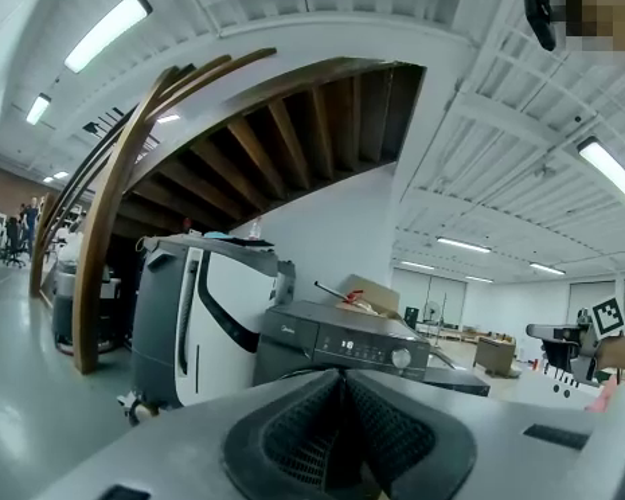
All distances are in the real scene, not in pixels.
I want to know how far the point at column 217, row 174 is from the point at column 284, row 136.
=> 0.61 m
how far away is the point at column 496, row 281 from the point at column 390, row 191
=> 4.58 m
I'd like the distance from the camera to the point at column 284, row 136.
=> 1.34 m
